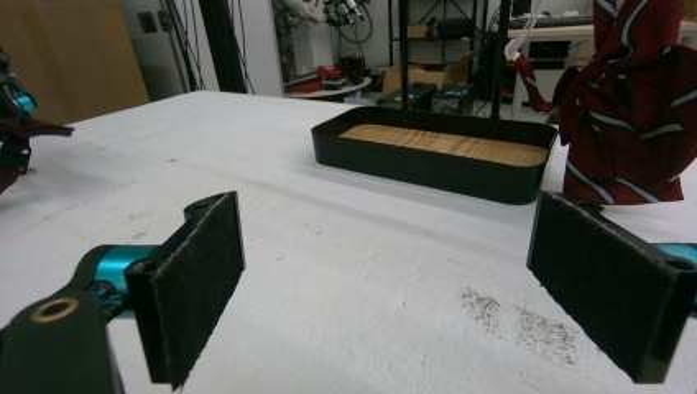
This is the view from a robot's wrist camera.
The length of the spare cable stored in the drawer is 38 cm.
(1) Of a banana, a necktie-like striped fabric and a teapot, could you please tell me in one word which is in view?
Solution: Fabric
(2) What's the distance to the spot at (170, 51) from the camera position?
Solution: Close to 204.7 cm.
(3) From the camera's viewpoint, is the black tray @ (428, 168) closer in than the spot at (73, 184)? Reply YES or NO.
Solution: YES
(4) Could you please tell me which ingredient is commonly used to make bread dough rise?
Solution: Yeast
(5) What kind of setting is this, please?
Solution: It looks like a cluttered workshop or lab with a white work surface.
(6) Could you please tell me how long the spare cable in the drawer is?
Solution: The spare cable is 38 cm long.
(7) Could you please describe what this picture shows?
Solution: Two black gripper jaws with teal parts are open over a white surface, with a black tray with a wooden base and a dark red striped cloth beyond them.
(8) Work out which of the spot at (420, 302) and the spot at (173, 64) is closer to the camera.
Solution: The spot at (420, 302) is nearer the lens.
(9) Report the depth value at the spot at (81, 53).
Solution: Approximately 162.7 cm.
